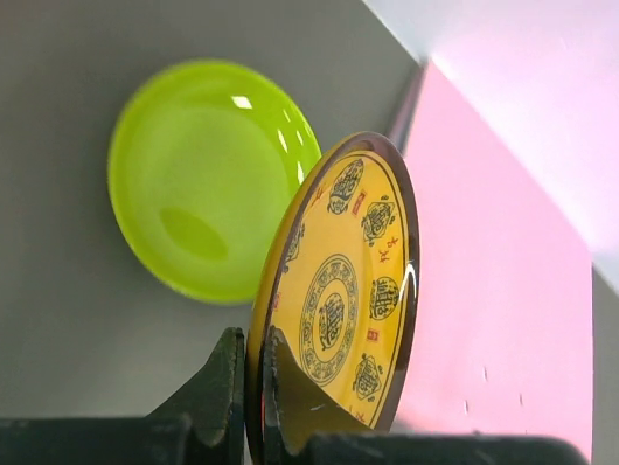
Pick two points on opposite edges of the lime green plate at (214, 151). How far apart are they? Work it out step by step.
Real size ≈ 14.3 cm
Opposite edges: (155, 274), (250, 71)
Size in pixels = sqrt((250 - 155)^2 + (274 - 71)^2) = 224 px
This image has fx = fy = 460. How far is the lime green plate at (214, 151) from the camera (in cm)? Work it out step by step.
Distance = focal length * real size / size in pixels = 460 * 14.3 / 224 = 29.4 cm
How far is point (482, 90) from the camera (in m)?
0.384
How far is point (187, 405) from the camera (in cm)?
8.4
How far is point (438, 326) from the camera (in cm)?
32.0
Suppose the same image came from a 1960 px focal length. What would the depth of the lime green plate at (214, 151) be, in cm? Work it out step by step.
Distance = focal length * real size / size in pixels = 1960 * 14.3 / 224 = 125.1 cm
